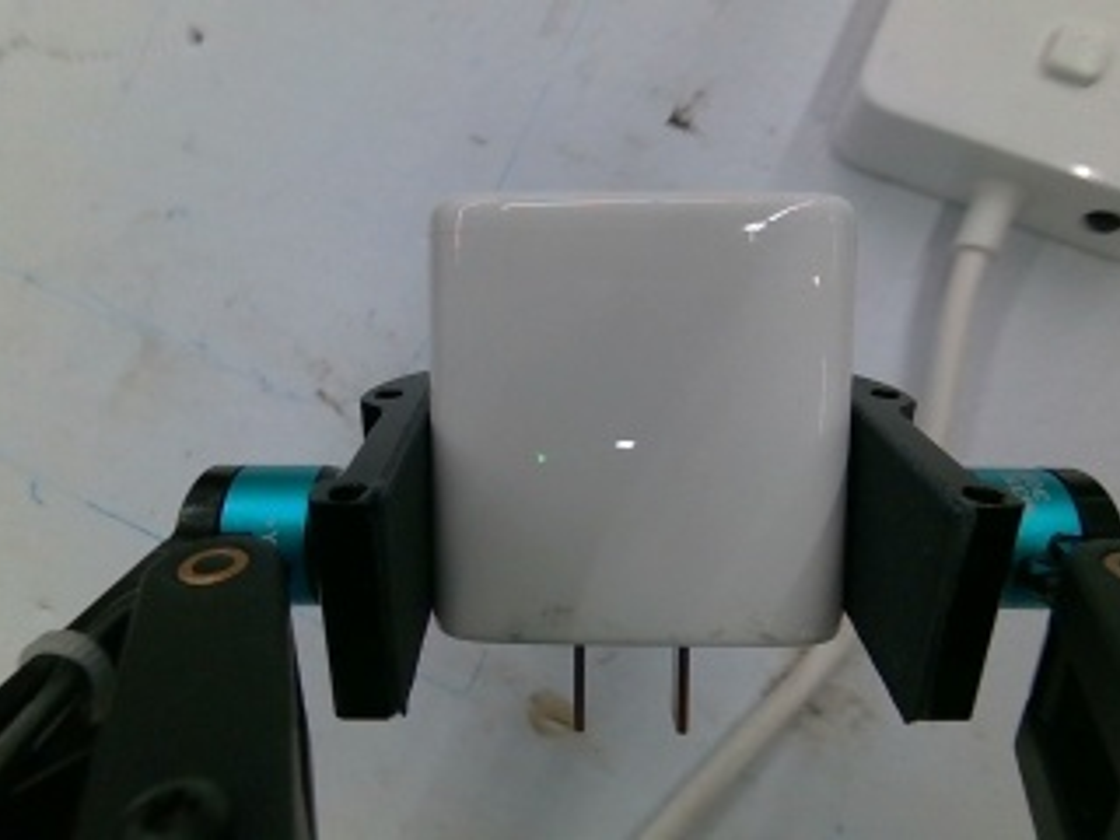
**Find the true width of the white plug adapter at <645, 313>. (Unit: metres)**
0.049 m

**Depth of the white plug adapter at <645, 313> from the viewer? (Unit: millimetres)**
87 mm

